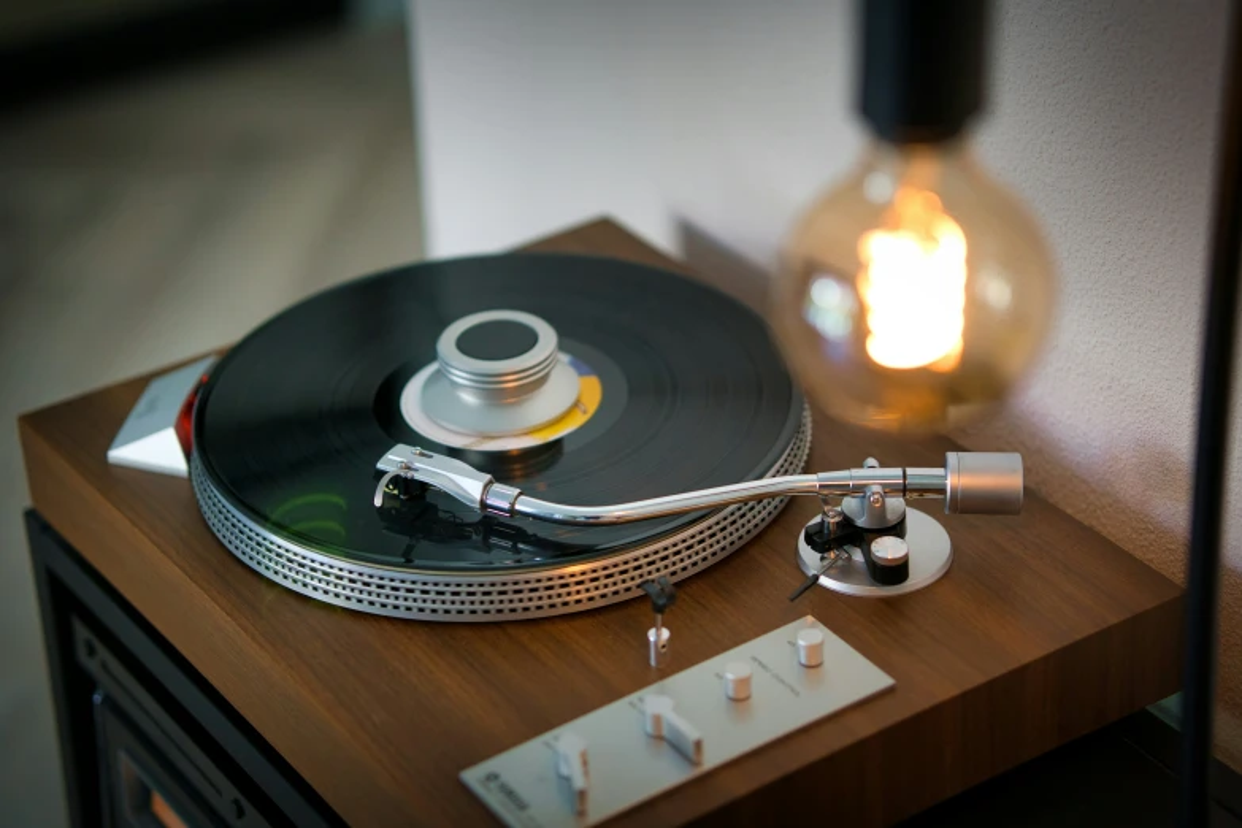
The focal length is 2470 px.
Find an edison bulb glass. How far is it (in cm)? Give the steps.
Position in the image: (912, 292)
Opposite edges: (846, 419), (976, 162)
Apparent span = √((976 - 846)² + (419 - 162)²) = 288 px
Physical span ≈ 11.6 cm
Depth = focal length × physical span / apparent span = 2470 × 11.6 / 288 = 99.5 cm
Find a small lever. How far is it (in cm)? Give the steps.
Position in the image: (659, 608)
Opposite edges: (657, 667), (660, 576)
Apparent span = √((660 - 657)² + (667 - 576)²) = 91 px
Physical span ≈ 4.3 cm
Depth = focal length × physical span / apparent span = 2470 × 4.3 / 91 = 116.7 cm
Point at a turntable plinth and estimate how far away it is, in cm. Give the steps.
Position in the image: (521, 681)
Opposite edges: (37, 506), (1171, 681)
Apparent span = √((1171 - 37)² + (681 - 506)²) = 1147 px
Physical span ≈ 56.5 cm
Depth = focal length × physical span / apparent span = 2470 × 56.5 / 1147 = 121.7 cm
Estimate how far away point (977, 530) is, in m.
1.283
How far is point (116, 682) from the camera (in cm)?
141.7
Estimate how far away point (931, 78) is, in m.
0.932
